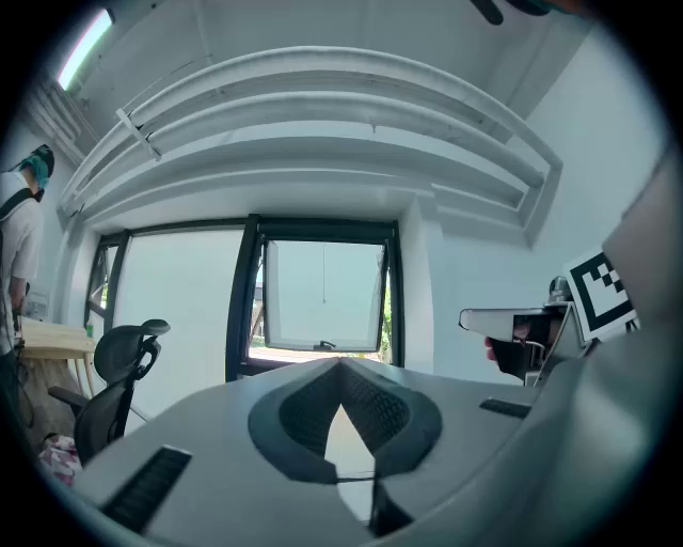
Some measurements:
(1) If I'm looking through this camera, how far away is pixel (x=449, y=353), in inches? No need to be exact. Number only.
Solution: 22
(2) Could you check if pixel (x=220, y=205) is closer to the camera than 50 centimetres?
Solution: nope
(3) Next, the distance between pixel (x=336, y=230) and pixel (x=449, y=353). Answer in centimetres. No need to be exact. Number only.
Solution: 87
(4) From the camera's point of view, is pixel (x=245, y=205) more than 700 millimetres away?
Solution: yep
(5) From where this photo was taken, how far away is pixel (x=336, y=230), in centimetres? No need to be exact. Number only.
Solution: 96
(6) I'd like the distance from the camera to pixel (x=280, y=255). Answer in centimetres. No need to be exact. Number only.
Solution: 105
